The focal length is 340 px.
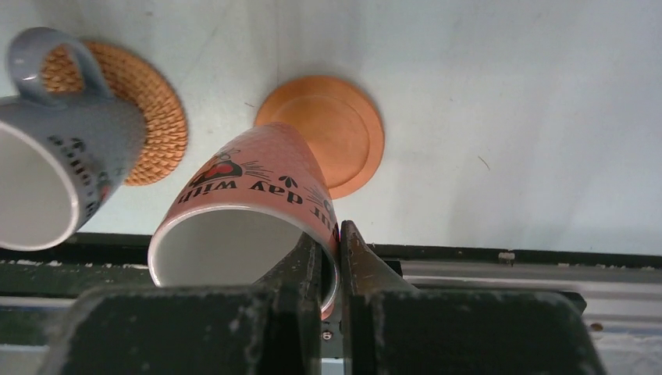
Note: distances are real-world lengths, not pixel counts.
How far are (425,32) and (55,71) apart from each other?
0.231 meters

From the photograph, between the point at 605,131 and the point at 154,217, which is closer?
the point at 605,131

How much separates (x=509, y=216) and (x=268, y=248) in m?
0.198

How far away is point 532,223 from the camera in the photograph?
0.267 m

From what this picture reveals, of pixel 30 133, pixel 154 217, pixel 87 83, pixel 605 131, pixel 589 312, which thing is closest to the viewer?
pixel 30 133

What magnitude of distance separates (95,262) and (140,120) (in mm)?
165

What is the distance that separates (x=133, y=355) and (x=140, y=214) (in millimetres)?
277

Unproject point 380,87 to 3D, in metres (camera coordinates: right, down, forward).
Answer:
(0.030, -0.065, 0.216)

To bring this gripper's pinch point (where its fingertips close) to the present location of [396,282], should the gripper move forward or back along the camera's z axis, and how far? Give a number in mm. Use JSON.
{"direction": "back", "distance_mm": 66}

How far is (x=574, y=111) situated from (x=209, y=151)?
0.823 ft

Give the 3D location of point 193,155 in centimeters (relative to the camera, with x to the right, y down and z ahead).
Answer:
(-10.2, -2.4, 24.3)

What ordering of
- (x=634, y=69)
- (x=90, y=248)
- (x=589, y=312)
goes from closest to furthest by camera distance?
(x=634, y=69) → (x=90, y=248) → (x=589, y=312)

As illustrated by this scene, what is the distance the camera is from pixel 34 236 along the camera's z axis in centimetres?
16.0

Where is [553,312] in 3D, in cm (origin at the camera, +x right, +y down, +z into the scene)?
(2.2, 1.2, 3.3)

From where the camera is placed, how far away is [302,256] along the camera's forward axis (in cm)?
10.3

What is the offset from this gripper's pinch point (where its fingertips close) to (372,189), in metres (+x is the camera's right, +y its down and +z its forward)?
(0.030, -0.017, 0.105)

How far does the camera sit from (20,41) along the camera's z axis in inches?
5.47

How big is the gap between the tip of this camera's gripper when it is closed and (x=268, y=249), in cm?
3.5

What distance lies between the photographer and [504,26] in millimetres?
196

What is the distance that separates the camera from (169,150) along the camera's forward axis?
0.234m

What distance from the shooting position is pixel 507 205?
10.20 inches

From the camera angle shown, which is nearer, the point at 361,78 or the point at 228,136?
the point at 361,78

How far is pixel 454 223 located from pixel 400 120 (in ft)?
0.325

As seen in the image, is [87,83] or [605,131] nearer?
[87,83]

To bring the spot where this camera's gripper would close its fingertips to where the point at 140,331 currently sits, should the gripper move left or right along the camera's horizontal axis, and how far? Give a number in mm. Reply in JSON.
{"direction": "left", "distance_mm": 18}

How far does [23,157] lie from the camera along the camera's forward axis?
16.2 cm

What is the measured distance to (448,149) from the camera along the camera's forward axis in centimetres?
23.7
